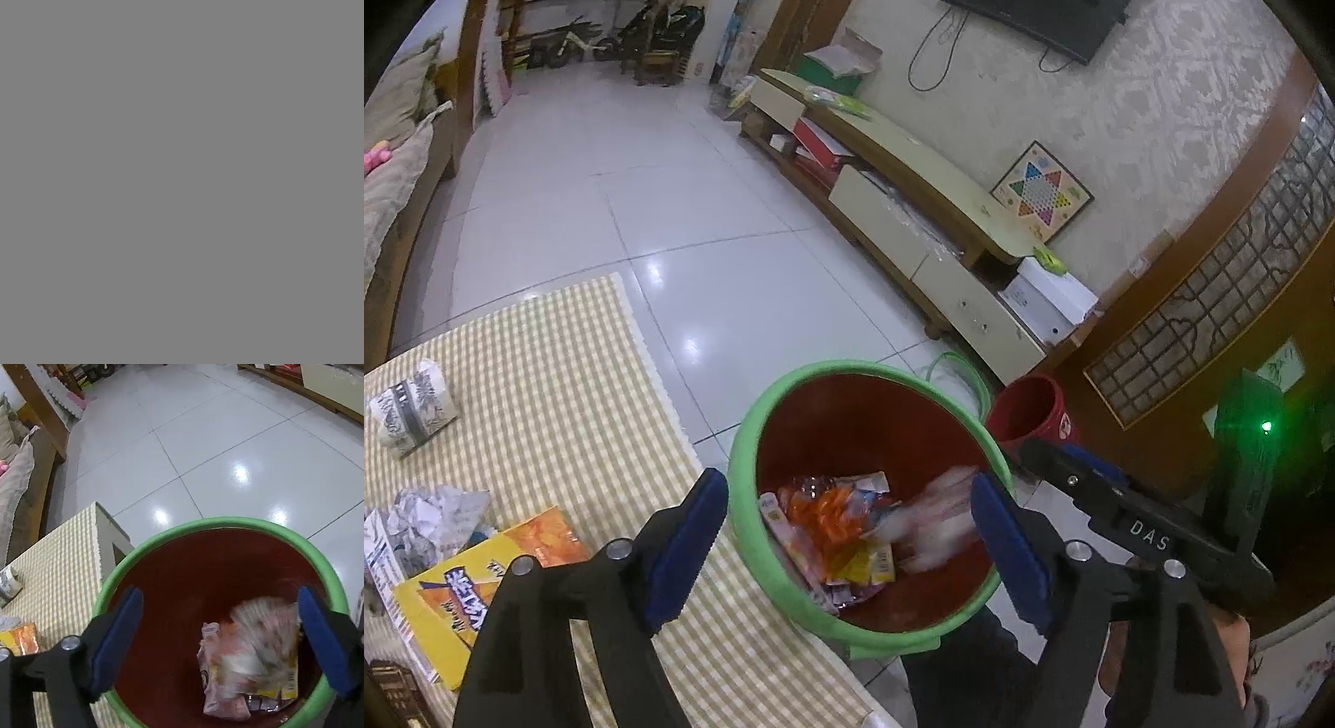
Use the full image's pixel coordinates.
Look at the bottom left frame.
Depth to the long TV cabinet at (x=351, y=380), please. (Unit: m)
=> 0.71
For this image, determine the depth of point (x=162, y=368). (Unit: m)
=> 2.47
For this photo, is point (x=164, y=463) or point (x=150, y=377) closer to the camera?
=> point (x=164, y=463)
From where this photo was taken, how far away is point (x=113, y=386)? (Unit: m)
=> 2.86
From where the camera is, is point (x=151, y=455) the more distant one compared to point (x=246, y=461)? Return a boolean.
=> true
